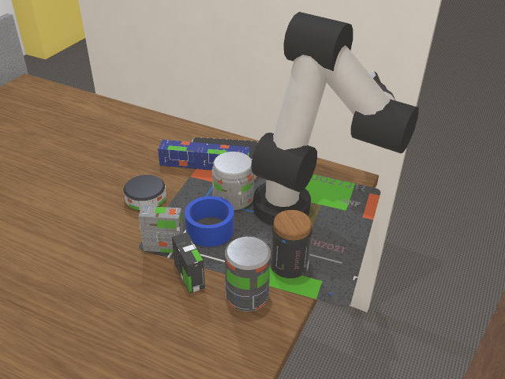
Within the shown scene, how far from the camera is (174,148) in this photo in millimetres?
1201

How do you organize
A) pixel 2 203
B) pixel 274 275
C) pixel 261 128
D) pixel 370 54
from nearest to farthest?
pixel 274 275
pixel 2 203
pixel 370 54
pixel 261 128

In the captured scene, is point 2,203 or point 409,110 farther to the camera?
point 2,203

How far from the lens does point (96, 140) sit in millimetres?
1302

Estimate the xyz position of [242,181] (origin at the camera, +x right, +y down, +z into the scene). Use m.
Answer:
(-0.019, -0.016, 1.063)

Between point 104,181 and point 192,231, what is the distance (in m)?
0.283

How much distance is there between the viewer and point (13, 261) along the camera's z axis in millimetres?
989

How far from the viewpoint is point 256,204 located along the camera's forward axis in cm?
107.6

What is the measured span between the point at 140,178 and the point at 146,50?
2.310 feet

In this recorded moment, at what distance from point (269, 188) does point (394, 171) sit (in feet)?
1.996

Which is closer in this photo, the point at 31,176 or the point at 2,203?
the point at 2,203

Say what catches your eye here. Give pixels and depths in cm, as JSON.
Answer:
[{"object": "jar", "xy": [233, 178], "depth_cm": 105.6}]

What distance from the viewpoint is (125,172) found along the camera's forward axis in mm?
1206

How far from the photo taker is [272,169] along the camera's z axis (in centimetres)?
100.8

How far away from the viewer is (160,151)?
1.201 m

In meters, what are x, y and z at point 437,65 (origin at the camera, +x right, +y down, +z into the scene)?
(1.192, -0.796, 3.475)

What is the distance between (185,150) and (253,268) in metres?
0.437

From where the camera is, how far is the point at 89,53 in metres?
1.813
